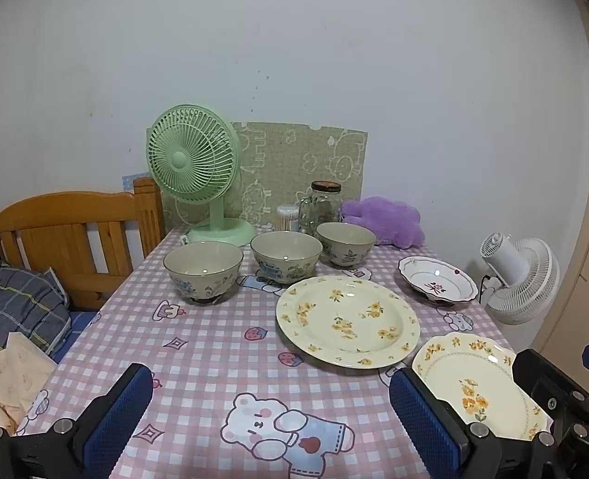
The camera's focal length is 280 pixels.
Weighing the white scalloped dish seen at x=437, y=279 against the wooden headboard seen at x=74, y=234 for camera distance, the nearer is the white scalloped dish.
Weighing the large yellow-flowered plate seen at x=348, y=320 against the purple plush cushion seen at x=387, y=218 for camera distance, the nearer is the large yellow-flowered plate.
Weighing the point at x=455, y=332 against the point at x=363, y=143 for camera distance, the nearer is the point at x=455, y=332.
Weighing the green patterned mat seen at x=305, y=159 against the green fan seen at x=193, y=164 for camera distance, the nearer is the green fan.
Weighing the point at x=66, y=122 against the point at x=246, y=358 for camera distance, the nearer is the point at x=246, y=358.
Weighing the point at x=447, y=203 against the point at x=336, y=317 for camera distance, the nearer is the point at x=336, y=317.
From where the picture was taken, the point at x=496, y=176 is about 73.8 centimeters away.
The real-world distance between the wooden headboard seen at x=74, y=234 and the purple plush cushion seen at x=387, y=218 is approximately 96.4 centimeters.
